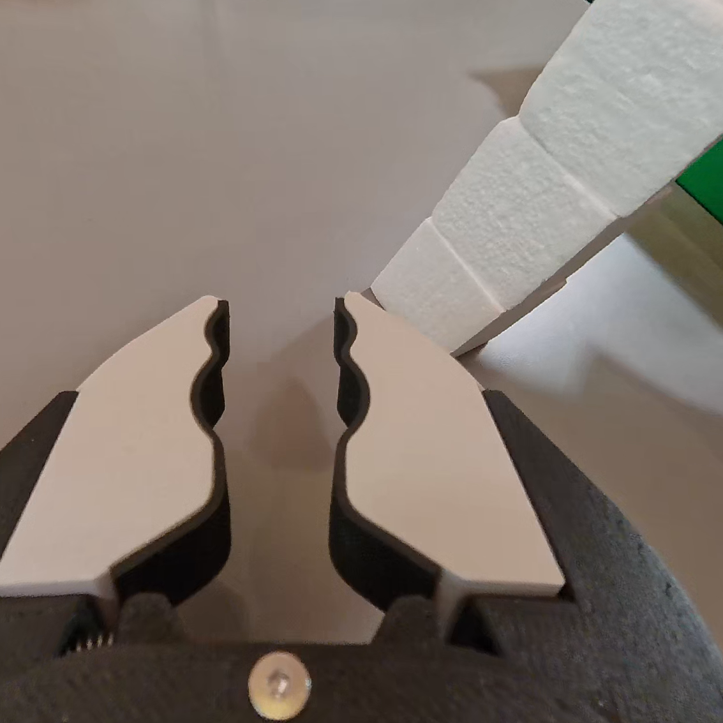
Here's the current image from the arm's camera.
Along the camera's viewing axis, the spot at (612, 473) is 25.7cm out.
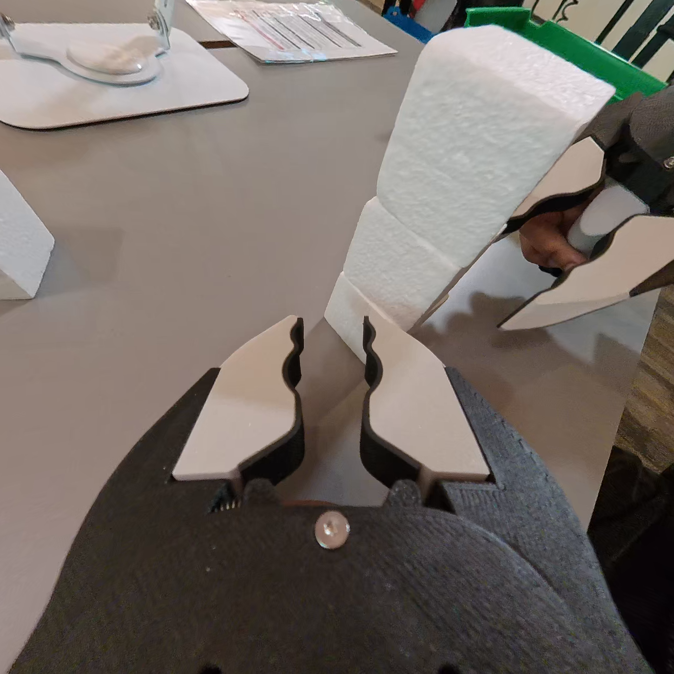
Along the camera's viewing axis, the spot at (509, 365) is 21.8cm out.
